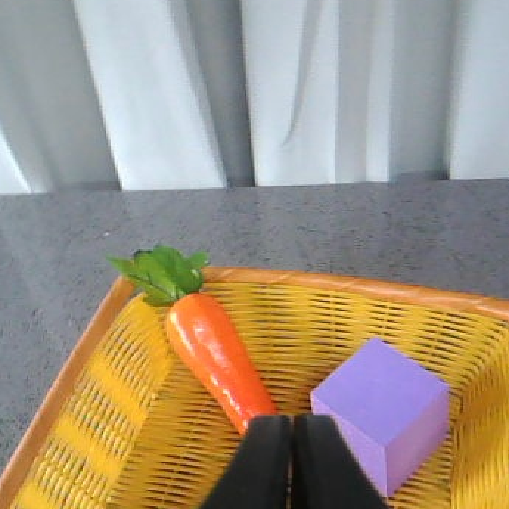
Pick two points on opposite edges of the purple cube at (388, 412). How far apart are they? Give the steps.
Physical size ≈ 7.8 cm
Edge pixels: (341, 365), (429, 453)
Apparent size = √((429 − 341)² + (453 − 365)²) = 124 px
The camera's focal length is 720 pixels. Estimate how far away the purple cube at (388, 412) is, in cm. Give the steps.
Depth = focal length × physical size / apparent size = 720 × 7.8 / 124 = 45.3 cm
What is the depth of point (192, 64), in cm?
58.8
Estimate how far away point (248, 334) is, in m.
0.524
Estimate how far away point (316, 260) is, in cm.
62.4
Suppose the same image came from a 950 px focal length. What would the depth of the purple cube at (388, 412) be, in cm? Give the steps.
Depth = focal length × physical size / apparent size = 950 × 7.8 / 124 = 59.8 cm
